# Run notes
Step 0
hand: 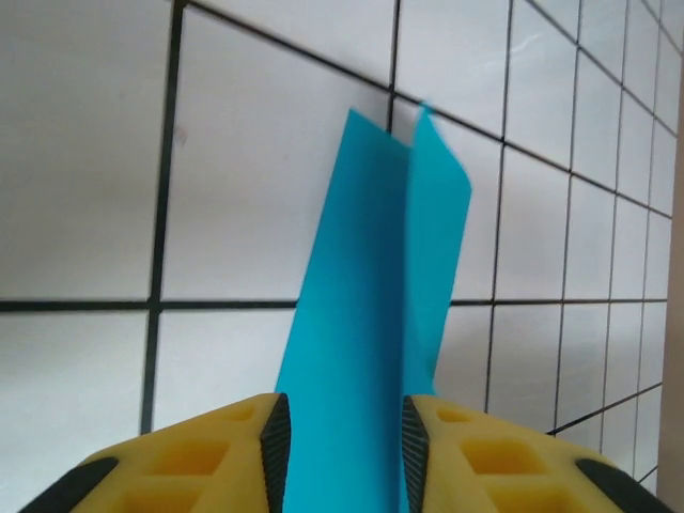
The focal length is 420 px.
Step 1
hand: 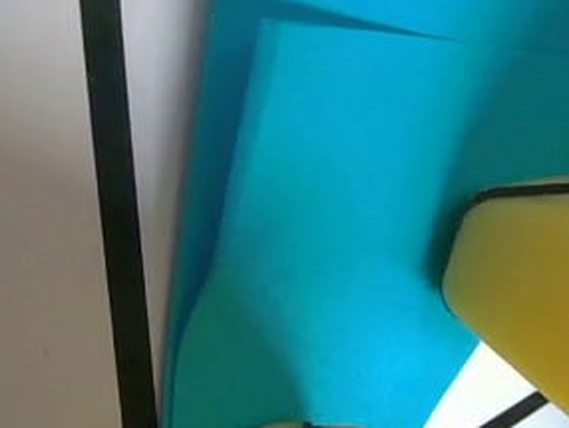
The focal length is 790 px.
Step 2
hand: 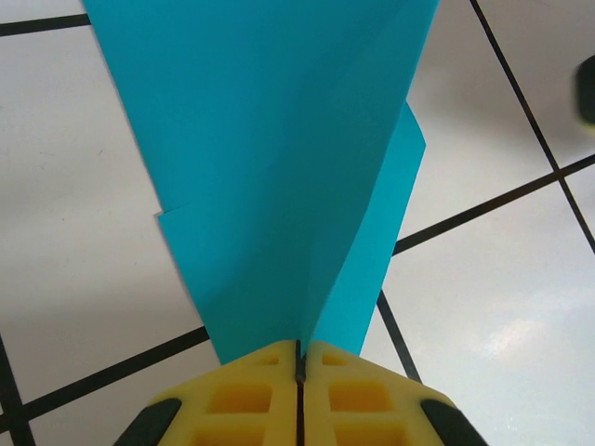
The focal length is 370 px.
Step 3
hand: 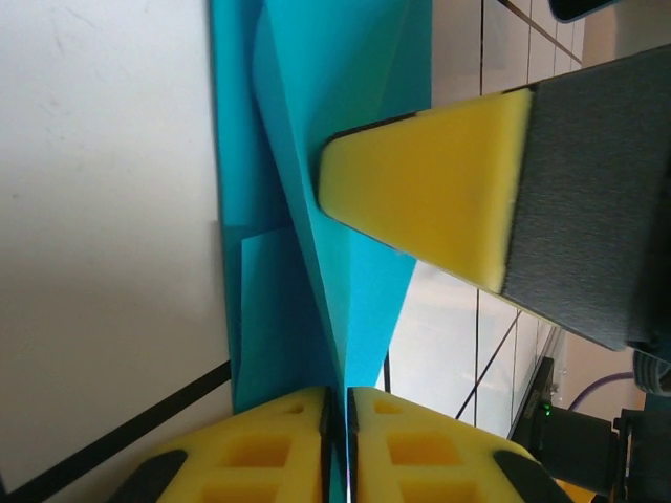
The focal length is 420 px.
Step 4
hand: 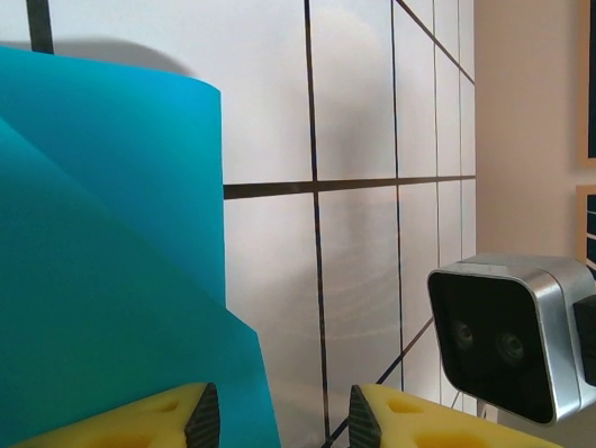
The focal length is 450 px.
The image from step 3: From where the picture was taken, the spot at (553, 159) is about 2.8 inches away.
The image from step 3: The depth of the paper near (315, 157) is 3.5 inches.
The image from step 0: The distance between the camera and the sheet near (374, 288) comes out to 7.7 inches.
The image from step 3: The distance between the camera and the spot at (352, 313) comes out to 4.4 inches.
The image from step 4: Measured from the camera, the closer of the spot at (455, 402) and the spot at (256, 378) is the spot at (256, 378).
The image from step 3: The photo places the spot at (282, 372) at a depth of 3.6 inches.
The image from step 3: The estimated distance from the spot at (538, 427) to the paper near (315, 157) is 14.9 inches.
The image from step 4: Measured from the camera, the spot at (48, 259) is 2.7 inches away.
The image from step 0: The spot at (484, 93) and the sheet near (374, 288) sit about 5.5 inches from each other.
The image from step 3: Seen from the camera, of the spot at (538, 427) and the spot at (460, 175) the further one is the spot at (538, 427).
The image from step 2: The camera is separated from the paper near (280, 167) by 4.5 inches.
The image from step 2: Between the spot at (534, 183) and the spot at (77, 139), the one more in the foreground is the spot at (77, 139).
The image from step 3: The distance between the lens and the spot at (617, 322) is 3.1 inches.
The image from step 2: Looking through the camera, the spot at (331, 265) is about 4.4 inches away.
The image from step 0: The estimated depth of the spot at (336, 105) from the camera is 7.0 inches.
